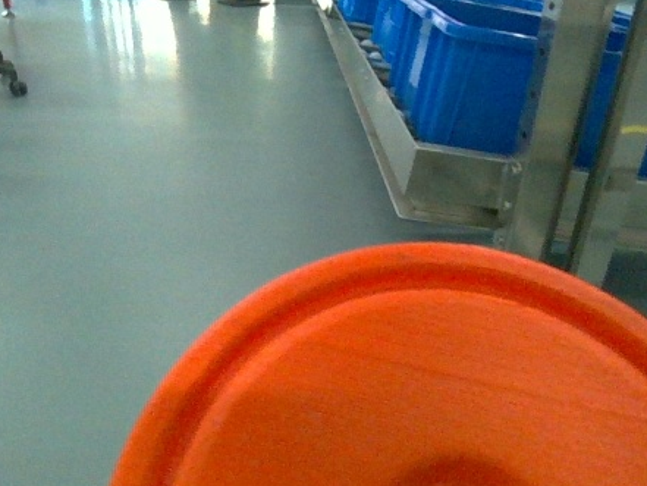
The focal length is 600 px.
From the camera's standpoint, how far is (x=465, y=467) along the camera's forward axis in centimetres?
7.6

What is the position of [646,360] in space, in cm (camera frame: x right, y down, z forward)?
(4.1, 1.5, 7.6)

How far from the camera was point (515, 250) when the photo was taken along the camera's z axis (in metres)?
0.801

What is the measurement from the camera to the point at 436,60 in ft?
2.703

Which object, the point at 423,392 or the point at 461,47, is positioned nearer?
the point at 423,392

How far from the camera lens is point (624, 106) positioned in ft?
2.175

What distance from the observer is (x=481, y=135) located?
82.2cm

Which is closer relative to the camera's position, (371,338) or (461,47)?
(371,338)

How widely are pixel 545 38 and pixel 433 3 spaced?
16.17 inches

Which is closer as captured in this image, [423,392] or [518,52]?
[423,392]

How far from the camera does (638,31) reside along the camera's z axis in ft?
2.086

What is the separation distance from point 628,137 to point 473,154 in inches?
7.40

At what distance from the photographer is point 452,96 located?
802 millimetres

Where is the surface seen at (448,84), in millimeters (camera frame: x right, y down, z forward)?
(165, -212, 798)

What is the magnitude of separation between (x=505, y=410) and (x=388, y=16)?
1.330 meters

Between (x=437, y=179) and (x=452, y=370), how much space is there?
2.433 ft

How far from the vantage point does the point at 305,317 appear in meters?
0.081
